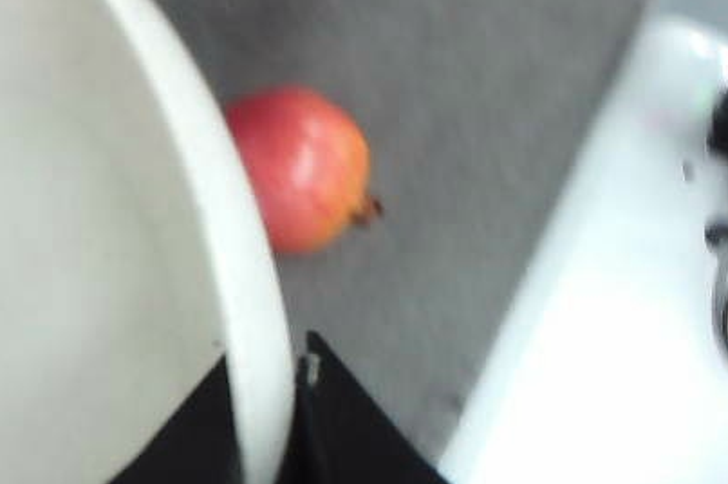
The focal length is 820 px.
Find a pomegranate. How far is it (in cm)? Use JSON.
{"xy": [304, 152], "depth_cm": 36.6}
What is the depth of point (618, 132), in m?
0.443
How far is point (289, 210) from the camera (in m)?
0.367
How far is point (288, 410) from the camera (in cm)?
9.3
